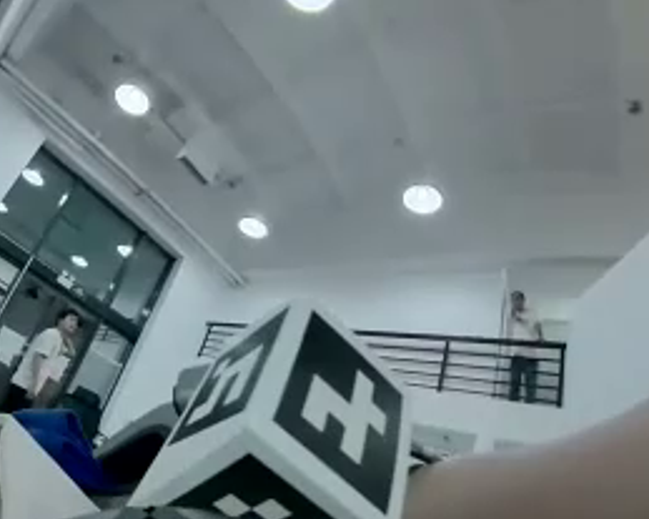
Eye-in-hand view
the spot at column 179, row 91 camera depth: 211.3 in
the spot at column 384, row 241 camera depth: 271.9 in
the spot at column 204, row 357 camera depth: 255.4 in
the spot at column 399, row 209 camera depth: 251.4 in
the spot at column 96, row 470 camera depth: 6.8 in
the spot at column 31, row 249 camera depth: 178.2 in
